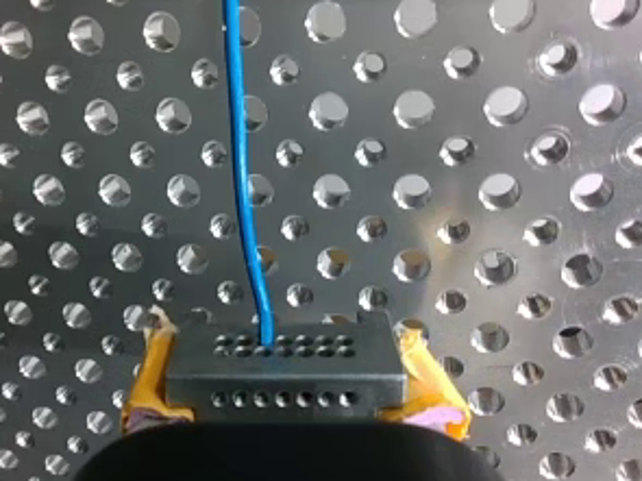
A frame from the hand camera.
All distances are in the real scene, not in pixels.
The straight-line distance between the point at (625, 72) and the point at (144, 146) is 114 millimetres.
The depth at the point at (625, 72) is 147 millimetres.
The point at (88, 334) appears at a camera distance of 197 millimetres.
Measured from the camera, the point at (99, 133) is 171 millimetres away.
The picture puts the point at (434, 131) at a depth of 158 millimetres.
Looking through the camera, the point at (149, 62) is about 162 millimetres away.
The point at (144, 146) appears at a camera distance of 171 millimetres.
